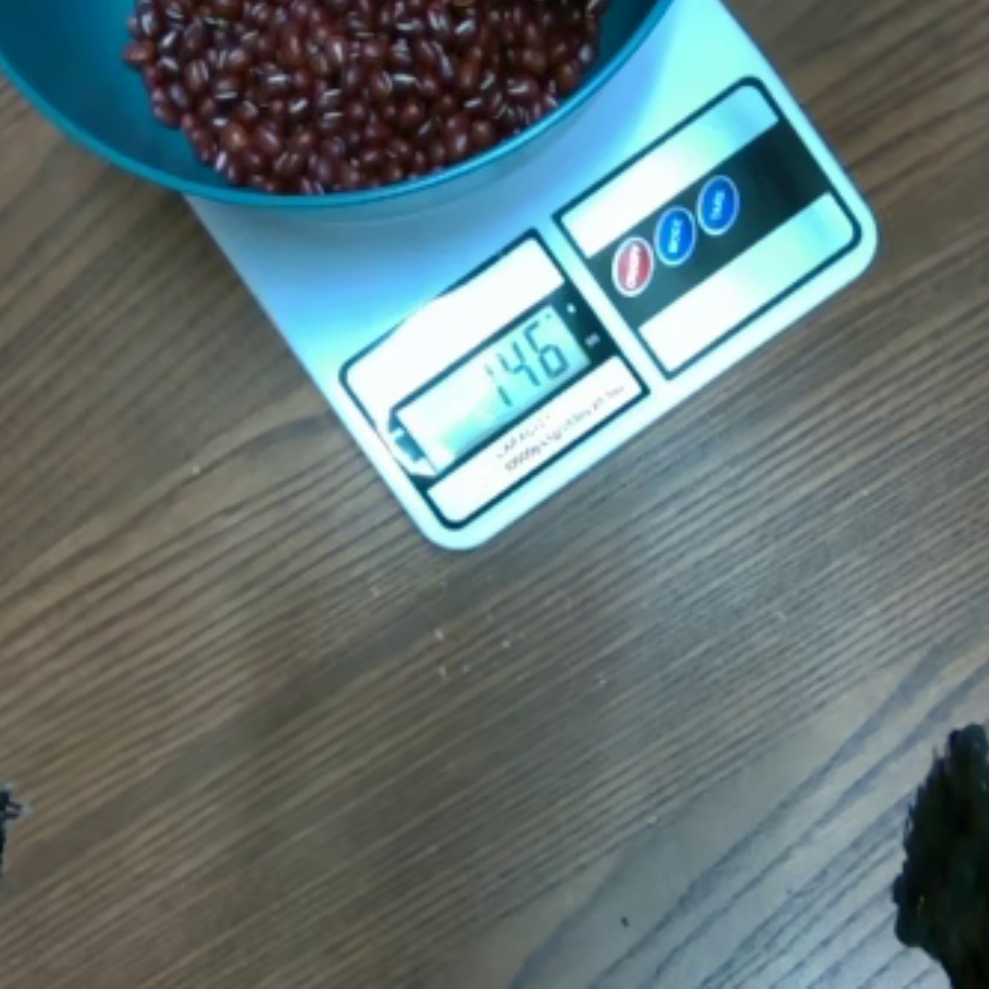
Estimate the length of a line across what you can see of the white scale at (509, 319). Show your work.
Real span: about 15.2 cm
Opposite edges: (320, 385), (771, 71)
Apparent span = sqrt((771 - 320)^2 + (385 - 71)^2) = 550 px
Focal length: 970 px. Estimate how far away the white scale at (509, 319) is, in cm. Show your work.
Depth = focal length * real span / apparent span = 970 * 15.2 / 550 = 26.8 cm
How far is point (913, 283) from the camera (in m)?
0.279
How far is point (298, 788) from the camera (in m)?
0.282
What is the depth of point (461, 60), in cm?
23.3
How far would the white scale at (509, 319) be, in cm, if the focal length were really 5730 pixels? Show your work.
Depth = focal length * real span / apparent span = 5730 * 15.2 / 550 = 158.4 cm
